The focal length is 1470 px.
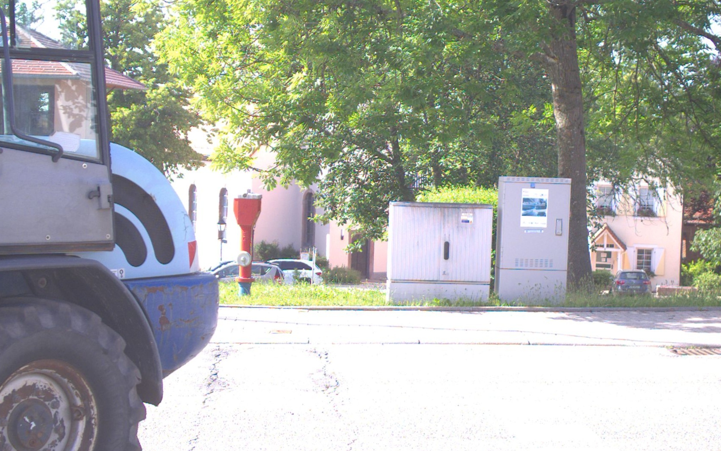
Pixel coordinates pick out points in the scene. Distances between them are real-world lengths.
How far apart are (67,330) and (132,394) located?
17.9 inches

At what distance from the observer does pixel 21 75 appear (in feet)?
19.4

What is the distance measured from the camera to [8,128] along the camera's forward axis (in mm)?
5861

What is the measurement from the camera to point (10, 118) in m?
5.87

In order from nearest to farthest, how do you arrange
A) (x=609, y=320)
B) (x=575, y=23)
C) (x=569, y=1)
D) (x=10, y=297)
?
(x=10, y=297), (x=609, y=320), (x=575, y=23), (x=569, y=1)

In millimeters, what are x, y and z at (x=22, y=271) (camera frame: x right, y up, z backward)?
(-1355, -185, -5905)

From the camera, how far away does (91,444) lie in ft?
20.1

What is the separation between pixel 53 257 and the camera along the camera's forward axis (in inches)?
234

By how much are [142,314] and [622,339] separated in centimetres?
830

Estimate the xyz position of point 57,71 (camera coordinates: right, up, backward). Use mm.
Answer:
(-1243, 627, -6044)

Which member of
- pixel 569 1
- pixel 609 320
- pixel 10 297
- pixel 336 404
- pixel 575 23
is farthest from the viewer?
pixel 569 1

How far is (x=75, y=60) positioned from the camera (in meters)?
6.03

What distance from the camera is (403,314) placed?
50.7 ft

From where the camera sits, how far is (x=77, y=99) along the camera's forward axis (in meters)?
6.06

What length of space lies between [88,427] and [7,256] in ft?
2.62

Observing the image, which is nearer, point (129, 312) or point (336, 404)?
point (129, 312)

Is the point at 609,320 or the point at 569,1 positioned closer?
the point at 609,320

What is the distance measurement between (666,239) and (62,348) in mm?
75897

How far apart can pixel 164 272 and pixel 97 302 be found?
0.32 m

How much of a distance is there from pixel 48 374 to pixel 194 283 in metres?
1.02

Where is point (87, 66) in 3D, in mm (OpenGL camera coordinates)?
(-1129, 652, -6075)

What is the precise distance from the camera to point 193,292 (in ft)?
21.1
